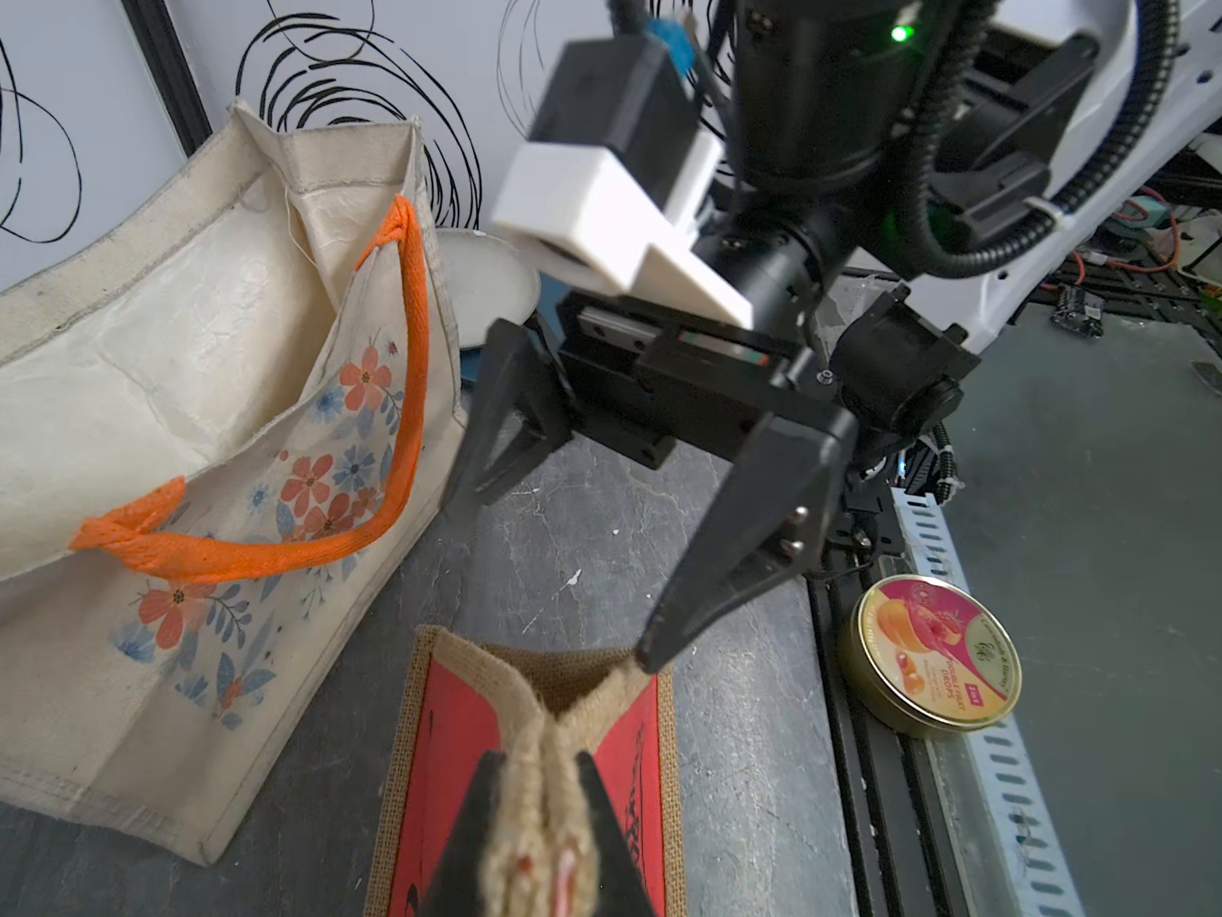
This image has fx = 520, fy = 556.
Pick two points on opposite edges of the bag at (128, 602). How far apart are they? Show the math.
Real span ~ 31.6 cm
Edge pixels: (128, 219), (128, 832)
Apparent span = 832 - 219 = 613 px
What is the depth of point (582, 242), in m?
0.118
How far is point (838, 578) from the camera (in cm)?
42.7
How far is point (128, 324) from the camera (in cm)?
30.2
